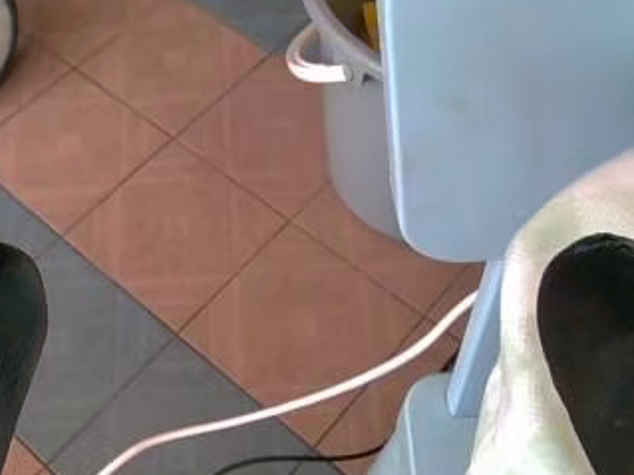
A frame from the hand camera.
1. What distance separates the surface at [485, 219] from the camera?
14.0 inches.
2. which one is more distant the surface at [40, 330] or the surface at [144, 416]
The surface at [144, 416].
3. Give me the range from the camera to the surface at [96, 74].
41.0 inches.
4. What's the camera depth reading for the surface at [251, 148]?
39.0 inches.
